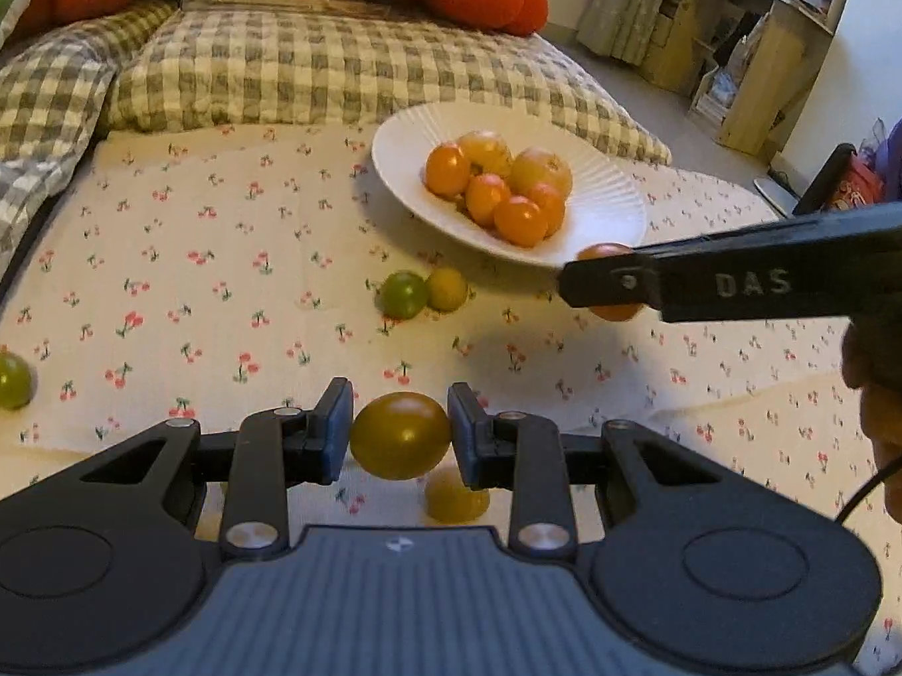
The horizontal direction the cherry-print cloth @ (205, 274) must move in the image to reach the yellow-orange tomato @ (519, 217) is right.
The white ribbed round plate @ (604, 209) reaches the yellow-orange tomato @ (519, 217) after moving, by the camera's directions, 8.5 cm to the left, 1.6 cm down and 5.4 cm back.
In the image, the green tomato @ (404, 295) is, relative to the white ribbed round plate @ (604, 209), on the left.
